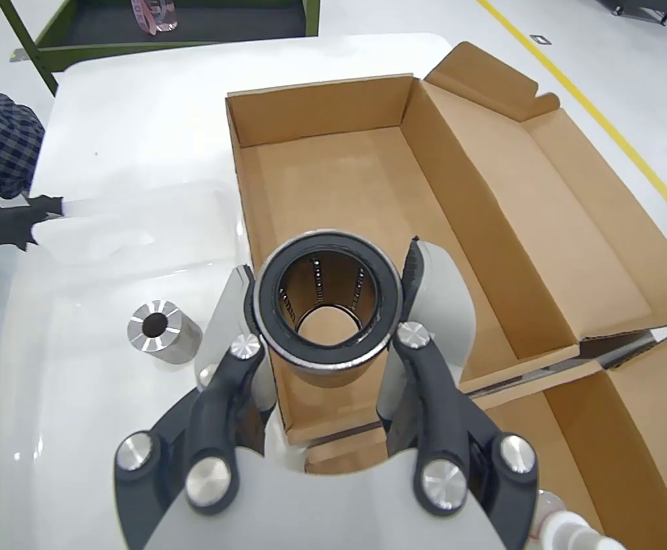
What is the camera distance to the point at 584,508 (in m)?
0.222

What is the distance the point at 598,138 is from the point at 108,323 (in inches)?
73.08

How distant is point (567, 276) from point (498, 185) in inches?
3.88

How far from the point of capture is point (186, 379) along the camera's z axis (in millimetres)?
256

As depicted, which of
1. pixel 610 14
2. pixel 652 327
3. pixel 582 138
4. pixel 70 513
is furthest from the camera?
pixel 610 14

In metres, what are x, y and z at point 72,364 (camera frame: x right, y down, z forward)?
(-0.216, 0.074, 0.255)

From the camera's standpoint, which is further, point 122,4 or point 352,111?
point 122,4

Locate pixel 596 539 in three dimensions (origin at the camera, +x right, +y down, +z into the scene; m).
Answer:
(0.101, 0.102, 0.109)

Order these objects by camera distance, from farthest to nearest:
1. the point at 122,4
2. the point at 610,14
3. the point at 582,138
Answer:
the point at 610,14
the point at 122,4
the point at 582,138

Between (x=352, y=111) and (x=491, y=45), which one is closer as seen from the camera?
(x=352, y=111)

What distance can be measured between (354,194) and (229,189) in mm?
155

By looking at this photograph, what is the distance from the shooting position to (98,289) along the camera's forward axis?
283mm

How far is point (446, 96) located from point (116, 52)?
75.4 cm

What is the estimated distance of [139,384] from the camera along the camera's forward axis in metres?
0.252

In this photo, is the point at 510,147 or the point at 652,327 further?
the point at 510,147

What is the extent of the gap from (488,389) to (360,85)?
318mm

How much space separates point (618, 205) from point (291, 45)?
503 millimetres

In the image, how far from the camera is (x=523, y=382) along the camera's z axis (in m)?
0.200

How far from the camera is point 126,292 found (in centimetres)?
28.3

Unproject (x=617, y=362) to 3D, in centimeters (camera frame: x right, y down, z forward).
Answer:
(19.6, 6.1, 20.3)

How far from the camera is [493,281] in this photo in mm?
281

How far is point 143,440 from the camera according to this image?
0.071 m

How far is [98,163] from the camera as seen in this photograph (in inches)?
13.71
